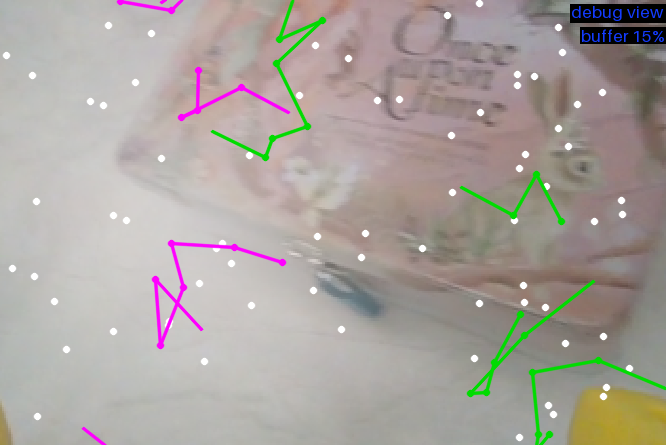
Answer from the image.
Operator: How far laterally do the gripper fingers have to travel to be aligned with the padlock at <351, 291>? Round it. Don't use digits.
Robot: Three centimetres right
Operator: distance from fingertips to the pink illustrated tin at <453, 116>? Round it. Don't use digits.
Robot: Eighteen centimetres
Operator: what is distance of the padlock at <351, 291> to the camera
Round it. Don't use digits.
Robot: Twenty-eight centimetres
